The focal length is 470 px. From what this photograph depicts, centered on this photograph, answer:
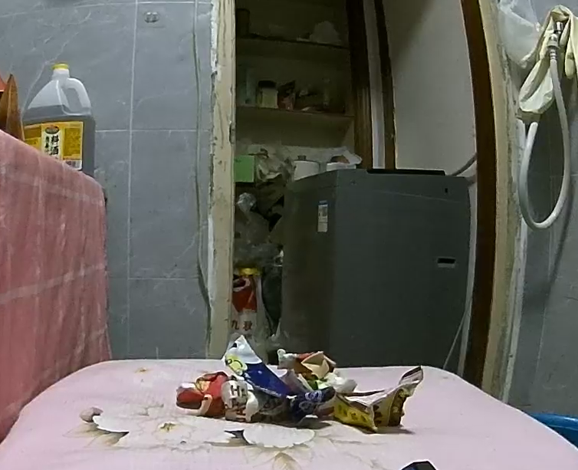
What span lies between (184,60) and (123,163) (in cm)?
25.2

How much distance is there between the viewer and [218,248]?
3.070ft

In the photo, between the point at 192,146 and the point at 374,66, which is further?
the point at 374,66

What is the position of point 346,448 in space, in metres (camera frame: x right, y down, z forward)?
(0.044, 0.141, 0.294)

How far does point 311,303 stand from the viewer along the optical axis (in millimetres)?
1518

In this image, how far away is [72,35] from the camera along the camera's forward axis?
856 mm

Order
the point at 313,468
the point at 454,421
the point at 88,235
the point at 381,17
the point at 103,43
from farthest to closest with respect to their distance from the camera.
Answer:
the point at 381,17 > the point at 103,43 > the point at 88,235 > the point at 454,421 > the point at 313,468

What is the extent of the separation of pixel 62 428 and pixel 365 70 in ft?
7.496

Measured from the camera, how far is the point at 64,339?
528 mm

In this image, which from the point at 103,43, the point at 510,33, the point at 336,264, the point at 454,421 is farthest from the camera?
the point at 336,264

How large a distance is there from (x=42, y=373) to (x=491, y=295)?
1.053 meters

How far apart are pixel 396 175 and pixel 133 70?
2.757 feet

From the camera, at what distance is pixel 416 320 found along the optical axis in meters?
1.436

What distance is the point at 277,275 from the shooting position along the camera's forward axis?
1.935 m

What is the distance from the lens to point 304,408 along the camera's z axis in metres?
0.354

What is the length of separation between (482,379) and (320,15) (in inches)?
77.36

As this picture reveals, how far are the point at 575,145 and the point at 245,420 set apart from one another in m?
1.069

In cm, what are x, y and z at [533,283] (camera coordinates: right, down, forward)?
(63.3, 9.0, 109.1)

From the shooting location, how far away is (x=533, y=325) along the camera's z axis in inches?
43.02

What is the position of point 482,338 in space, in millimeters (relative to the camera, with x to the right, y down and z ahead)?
(522, 245, 1154)

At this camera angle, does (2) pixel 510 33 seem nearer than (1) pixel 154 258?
No

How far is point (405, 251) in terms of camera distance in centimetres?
142.6

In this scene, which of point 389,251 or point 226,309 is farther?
point 389,251
